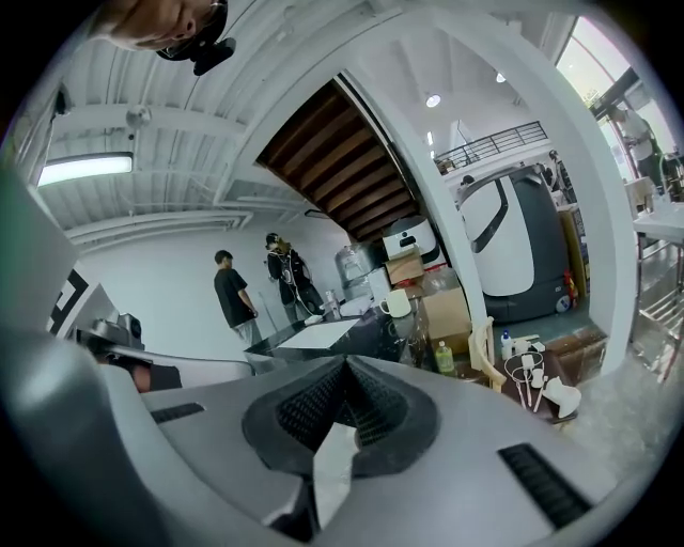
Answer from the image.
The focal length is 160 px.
Need depth of the spot at pixel [470, 272] from the camera. Use centimeters. Number only.
Answer: 79
Find any cup and give the pixel.
Answer: [397, 305]
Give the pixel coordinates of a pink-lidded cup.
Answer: pink-lidded cup not visible
